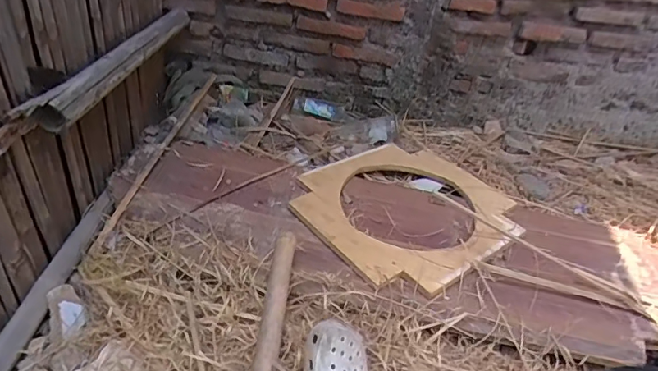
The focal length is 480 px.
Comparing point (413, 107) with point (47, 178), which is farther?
point (413, 107)

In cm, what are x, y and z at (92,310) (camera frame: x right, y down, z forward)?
(-42.2, 22.3, 85.1)

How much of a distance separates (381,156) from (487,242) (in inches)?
15.43

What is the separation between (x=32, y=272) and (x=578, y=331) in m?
1.006

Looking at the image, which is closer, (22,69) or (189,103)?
(22,69)

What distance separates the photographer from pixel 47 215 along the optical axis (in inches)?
35.00

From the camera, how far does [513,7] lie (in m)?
1.454

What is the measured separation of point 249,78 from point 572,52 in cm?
104.3

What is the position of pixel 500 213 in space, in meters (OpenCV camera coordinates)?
(0.414, 0.068, 1.150)

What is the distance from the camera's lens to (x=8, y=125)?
0.728 meters

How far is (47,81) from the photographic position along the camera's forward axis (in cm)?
84.6

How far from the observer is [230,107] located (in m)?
1.435

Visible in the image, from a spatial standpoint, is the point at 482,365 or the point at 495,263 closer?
the point at 482,365

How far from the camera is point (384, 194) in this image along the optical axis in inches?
46.77

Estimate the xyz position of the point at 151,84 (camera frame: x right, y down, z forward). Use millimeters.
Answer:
(-502, -286, 1350)

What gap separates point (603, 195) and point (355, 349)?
100.4 centimetres

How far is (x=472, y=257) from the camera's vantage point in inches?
39.19

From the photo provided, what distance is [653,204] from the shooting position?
1356 mm

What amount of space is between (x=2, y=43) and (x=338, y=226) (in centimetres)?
68.1

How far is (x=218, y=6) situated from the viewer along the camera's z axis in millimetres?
1424

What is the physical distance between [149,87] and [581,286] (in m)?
1.179

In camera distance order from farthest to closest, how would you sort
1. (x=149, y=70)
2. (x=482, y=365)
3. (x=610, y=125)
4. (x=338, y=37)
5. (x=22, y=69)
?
(x=610, y=125) → (x=338, y=37) → (x=149, y=70) → (x=482, y=365) → (x=22, y=69)

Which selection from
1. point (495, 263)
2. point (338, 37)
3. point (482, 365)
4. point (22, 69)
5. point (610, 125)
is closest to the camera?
point (22, 69)
